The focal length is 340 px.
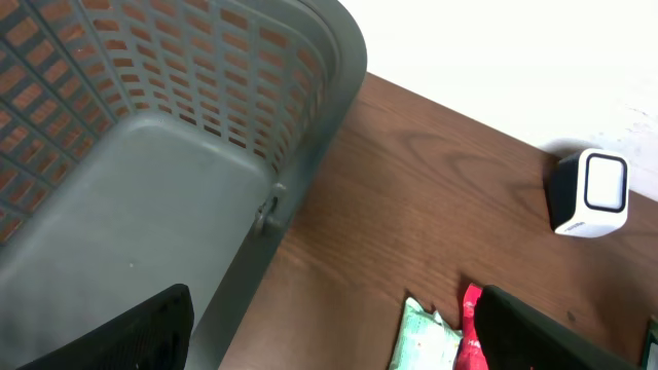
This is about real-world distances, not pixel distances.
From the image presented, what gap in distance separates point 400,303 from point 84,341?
0.423 metres

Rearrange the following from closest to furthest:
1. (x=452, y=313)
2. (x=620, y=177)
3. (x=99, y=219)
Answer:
1. (x=99, y=219)
2. (x=452, y=313)
3. (x=620, y=177)

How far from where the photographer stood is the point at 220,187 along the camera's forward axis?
0.454m

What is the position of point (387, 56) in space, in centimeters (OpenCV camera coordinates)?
(9.2, -21.1, 54.2)

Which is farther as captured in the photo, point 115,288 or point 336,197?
point 336,197

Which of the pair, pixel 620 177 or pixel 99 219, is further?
pixel 620 177

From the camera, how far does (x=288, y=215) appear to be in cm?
17.8

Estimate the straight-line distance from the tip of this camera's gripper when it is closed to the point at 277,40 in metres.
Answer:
0.238

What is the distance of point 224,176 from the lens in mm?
460

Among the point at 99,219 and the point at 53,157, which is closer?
the point at 53,157

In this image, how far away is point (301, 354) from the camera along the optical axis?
0.398m

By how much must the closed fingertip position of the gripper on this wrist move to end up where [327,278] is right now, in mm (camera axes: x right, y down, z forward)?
(-3, 87, 342)

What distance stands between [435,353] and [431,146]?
0.308m

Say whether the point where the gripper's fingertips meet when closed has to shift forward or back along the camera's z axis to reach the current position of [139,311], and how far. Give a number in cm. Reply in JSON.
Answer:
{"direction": "back", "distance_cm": 1.8}

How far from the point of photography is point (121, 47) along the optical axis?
0.360 m

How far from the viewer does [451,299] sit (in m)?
0.458

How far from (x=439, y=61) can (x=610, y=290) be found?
0.443m

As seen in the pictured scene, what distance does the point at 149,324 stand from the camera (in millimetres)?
78

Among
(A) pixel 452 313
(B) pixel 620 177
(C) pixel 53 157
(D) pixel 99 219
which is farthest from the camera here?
(B) pixel 620 177

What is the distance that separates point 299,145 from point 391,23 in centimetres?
37.7

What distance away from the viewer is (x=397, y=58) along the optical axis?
540 millimetres

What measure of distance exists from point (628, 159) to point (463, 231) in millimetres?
316

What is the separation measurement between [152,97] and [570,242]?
25.90 inches

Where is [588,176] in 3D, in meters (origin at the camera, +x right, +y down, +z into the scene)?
(0.381, -0.014, 0.488)

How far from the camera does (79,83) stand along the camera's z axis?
363mm

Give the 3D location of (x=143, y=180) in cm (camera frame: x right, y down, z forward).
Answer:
(-24.7, -0.7, 43.8)

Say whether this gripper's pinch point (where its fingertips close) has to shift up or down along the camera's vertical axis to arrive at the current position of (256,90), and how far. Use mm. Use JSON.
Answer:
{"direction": "up", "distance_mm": 130}
